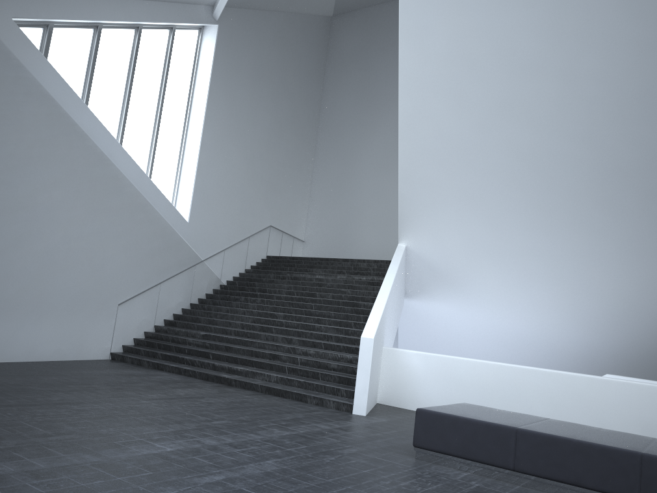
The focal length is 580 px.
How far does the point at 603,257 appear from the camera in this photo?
1155cm

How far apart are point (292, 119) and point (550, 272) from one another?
12.5 meters

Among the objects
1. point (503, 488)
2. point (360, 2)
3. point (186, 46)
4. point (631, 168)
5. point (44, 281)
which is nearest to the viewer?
point (503, 488)

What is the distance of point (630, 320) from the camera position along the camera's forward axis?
12.2 m

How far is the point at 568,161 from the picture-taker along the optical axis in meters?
10.6

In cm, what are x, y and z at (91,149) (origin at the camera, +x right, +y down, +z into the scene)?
(-507, -208, 1233)

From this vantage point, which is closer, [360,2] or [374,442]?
[374,442]

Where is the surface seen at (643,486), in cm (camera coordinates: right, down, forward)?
(288, 220, 528)

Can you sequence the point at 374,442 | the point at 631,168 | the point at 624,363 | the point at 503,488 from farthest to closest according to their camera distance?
the point at 624,363, the point at 631,168, the point at 374,442, the point at 503,488

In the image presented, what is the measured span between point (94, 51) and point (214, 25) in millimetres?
4792

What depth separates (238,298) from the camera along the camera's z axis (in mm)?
16285

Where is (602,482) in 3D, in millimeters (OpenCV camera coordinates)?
(2599, 2244, 5468)

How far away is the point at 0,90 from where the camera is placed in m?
10.2

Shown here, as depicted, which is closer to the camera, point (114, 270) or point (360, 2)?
point (114, 270)

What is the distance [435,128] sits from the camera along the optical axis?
12069 mm

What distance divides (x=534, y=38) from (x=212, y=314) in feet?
33.2

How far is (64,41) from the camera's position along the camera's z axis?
40.1ft

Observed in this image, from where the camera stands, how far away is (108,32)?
13.4m

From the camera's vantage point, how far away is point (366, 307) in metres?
14.3

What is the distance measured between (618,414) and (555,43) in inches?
233

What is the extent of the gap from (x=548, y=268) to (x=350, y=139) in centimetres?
1262

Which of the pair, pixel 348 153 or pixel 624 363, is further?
pixel 348 153

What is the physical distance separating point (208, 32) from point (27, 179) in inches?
317
